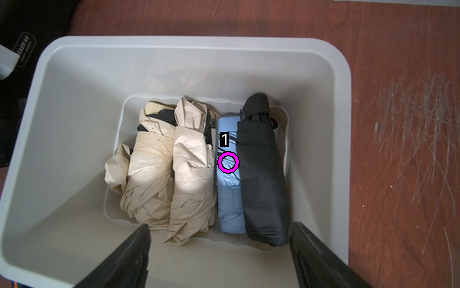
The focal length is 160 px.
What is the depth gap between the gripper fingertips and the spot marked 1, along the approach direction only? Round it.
5 in
